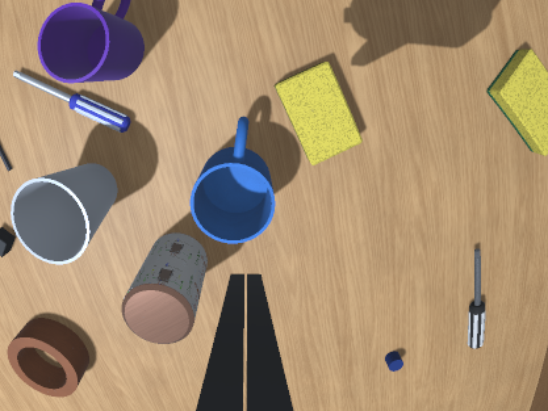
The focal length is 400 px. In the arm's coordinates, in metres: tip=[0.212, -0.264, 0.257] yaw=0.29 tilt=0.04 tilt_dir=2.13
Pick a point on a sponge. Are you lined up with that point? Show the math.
Sponge: at (318, 113)
Where the gripper would land: (248, 156)
Gap right in the image ≈ 0.066 m
Gap up in the image ≈ 0.048 m
Image right, in the arm's axes = (cos(yaw), sin(yaw)) = (cos(0.29), sin(0.29)) = (0.958, 0.286)
Image up, in the arm's axes = (-sin(yaw), cos(yaw)) = (-0.286, 0.958)
Move = gap right * image right + gap up * image up = 0.066 * (0.958, 0.286) + 0.048 * (-0.286, 0.958) = (0.050, 0.065) m
New position = tip + move = (0.212, -0.264) + (0.050, 0.065) = (0.262, -0.199) m
Distance to move = sqrt(0.050^2 + 0.065^2) = 0.082 m
Lined up (within 0.02 m)? 0.082 >= 0.02, so no
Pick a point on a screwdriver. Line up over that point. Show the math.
Screwdriver: at (83, 105)
Where the gripper would land: (248, 156)
Gap right in the image ≈ -0.172 m
Gap up in the image ≈ 0.054 m
Image right, in the arm's axes = (cos(yaw), sin(yaw)) = (cos(0.29), sin(0.29)) = (0.958, 0.286)
Image up, in the arm's axes = (-sin(yaw), cos(yaw)) = (-0.286, 0.958)
Move = gap right * image right + gap up * image up = -0.172 * (0.958, 0.286) + 0.054 * (-0.286, 0.958) = (-0.180, 0.003) m
New position = tip + move = (0.212, -0.264) + (-0.180, 0.003) = (0.032, -0.261) m
Distance to move = sqrt((-0.180)^2 + 0.003^2) = 0.180 m
Already lined up (within 0.02 m)? 0.180 >= 0.02, so no
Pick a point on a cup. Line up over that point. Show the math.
Cup: at (58, 213)
Where the gripper would land: (248, 156)
Gap right in the image ≈ -0.199 m
Gap up in the image ≈ -0.055 m
Image right, in the arm's axes = (cos(yaw), sin(yaw)) = (cos(0.29), sin(0.29)) = (0.958, 0.286)
Image up, in the arm's axes = (-sin(yaw), cos(yaw)) = (-0.286, 0.958)
Move = gap right * image right + gap up * image up = -0.199 * (0.958, 0.286) + (-0.055) * (-0.286, 0.958) = (-0.175, -0.110) m
New position = tip + move = (0.212, -0.264) + (-0.175, -0.110) = (0.037, -0.374) m
Distance to move = sqrt((-0.175)^2 + (-0.110)^2) = 0.207 m
Already lined up (within 0.02 m)? 0.207 >= 0.02, so no
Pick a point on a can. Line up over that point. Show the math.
Can: at (166, 290)
Where the gripper would land: (248, 156)
Gap right in the image ≈ -0.067 m
Gap up in the image ≈ -0.092 m
Image right, in the arm's axes = (cos(yaw), sin(yaw)) = (cos(0.29), sin(0.29)) = (0.958, 0.286)
Image up, in the arm's axes = (-sin(yaw), cos(yaw)) = (-0.286, 0.958)
Move = gap right * image right + gap up * image up = -0.067 * (0.958, 0.286) + (-0.092) * (-0.286, 0.958) = (-0.038, -0.107) m
New position = tip + move = (0.212, -0.264) + (-0.038, -0.107) = (0.174, -0.371) m
Distance to move = sqrt((-0.038)^2 + (-0.107)^2) = 0.114 m
Already lined up (within 0.02 m)? 0.114 >= 0.02, so no
